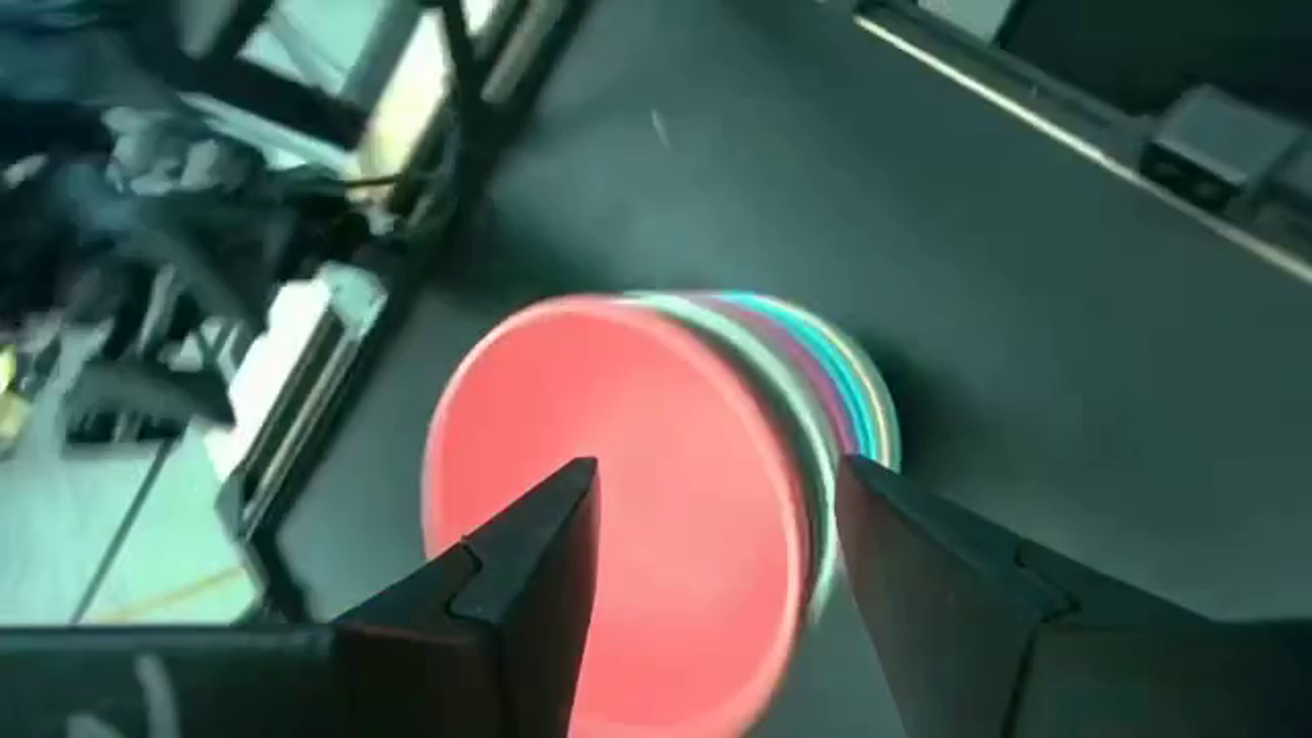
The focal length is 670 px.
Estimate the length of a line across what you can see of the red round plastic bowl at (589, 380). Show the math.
Real span ≈ 14.4 cm
Opposite edges: (484, 338), (770, 697)
Apparent span = sqrt((770 - 484)^2 + (697 - 338)^2) = 459 px
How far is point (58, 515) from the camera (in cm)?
324.5
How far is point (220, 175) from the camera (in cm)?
31.6
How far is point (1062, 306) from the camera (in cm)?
33.0
